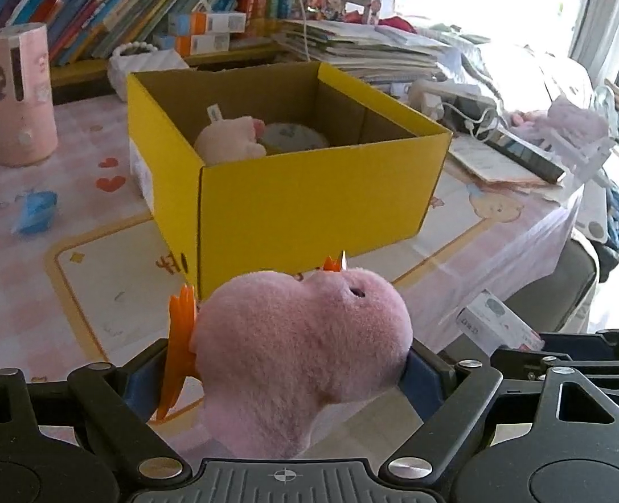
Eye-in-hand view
- For my depth test, please say which of pixel (398, 143) and pixel (100, 23) is the farther object.
A. pixel (398, 143)
B. pixel (100, 23)
- B
- depth check: pixel (228, 253) vs pixel (278, 84), which is farther
A. pixel (278, 84)
B. pixel (228, 253)
- A
- Figure out whether pixel (21, 336) or pixel (278, 135) is nearer the camera.
A. pixel (21, 336)
B. pixel (278, 135)
- A
- How far does pixel (15, 298) lie from the point of view of this shot?
A. 166 mm
B. 279 mm
- B
